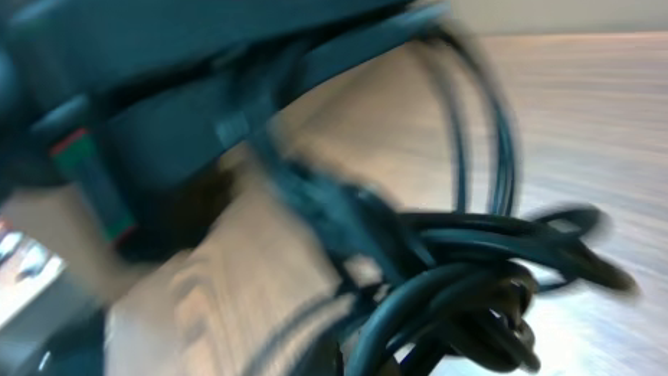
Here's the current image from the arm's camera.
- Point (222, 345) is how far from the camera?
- 0.58 m
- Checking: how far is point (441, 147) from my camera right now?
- 0.59 m
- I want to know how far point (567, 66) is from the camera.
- 0.55 m
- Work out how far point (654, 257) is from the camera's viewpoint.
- 0.33 m
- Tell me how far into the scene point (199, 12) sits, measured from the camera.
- 0.10 m
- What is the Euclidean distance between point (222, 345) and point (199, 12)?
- 0.55 m
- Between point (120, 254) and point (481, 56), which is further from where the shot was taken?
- Point (481, 56)
